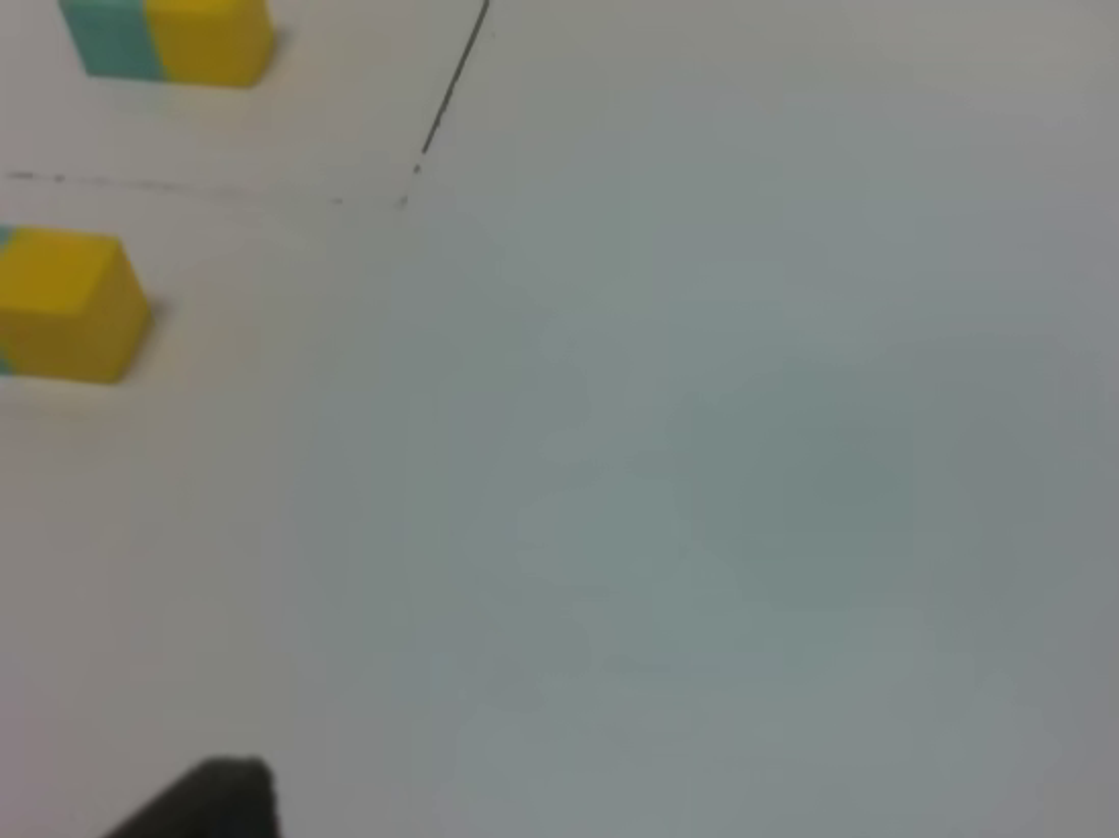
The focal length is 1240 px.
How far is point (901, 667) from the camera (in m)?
0.39
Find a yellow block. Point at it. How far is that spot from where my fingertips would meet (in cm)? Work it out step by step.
Where the fingertips would meet: pixel (682, 800), depth: about 12.0 cm
Yellow block: pixel (74, 300), depth: about 43.1 cm
Forward = object depth - fingertip depth = 43.1 - 12.0 = 31.1 cm
Right of the fingertips: about -20.2 cm
Down from the fingertips: about -9.5 cm
Distance = sqrt(forward^2 + right^2 + down^2) = sqrt(31.1^2 + (-20.2)^2 + (-9.5)^2) = 38.3 cm
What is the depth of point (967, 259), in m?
0.51
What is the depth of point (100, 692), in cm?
37.9
